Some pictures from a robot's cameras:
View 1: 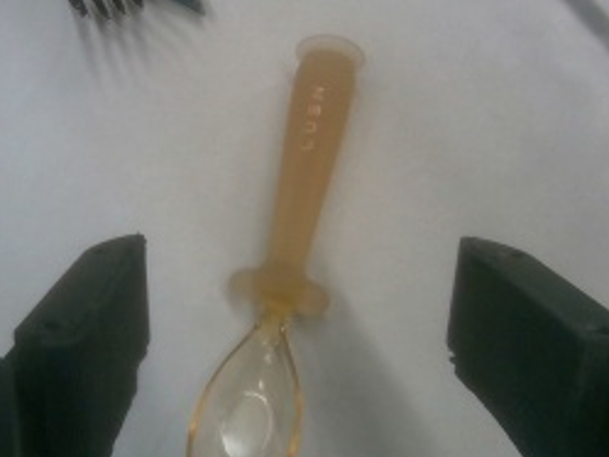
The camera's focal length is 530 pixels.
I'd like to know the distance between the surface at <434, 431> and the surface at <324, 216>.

approx. 6.6 cm

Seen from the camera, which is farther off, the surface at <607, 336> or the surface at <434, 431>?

the surface at <434, 431>

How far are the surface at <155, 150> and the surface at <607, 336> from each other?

approx. 13.4 cm

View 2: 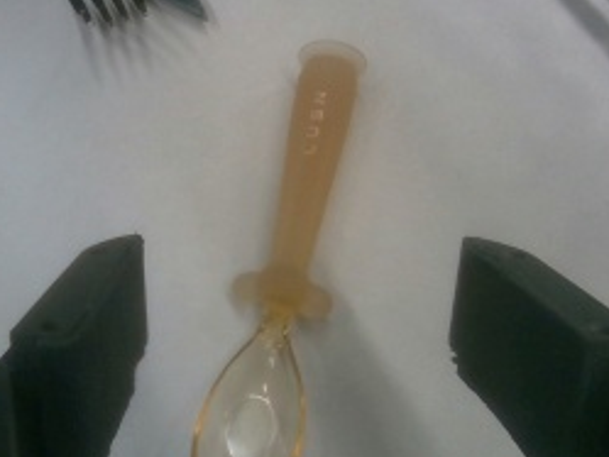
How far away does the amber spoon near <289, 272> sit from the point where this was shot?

approx. 14.7 cm

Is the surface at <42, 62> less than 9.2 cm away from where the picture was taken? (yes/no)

no

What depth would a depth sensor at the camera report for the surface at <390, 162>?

approx. 16.7 cm

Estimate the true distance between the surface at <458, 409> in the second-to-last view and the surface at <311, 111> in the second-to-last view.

approx. 9.0 cm

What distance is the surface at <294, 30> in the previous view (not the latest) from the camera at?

approx. 17.8 cm

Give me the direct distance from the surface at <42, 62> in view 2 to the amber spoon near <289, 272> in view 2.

approx. 11.4 cm

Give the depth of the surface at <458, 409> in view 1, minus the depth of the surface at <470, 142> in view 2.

-2.4 cm

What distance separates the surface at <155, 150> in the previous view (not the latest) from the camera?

approx. 16.5 cm

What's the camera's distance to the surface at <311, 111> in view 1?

approx. 15.2 cm

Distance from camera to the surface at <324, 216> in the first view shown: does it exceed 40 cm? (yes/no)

no

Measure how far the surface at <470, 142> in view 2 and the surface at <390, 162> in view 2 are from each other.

approx. 2.6 cm

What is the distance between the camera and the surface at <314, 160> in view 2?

approx. 15.1 cm

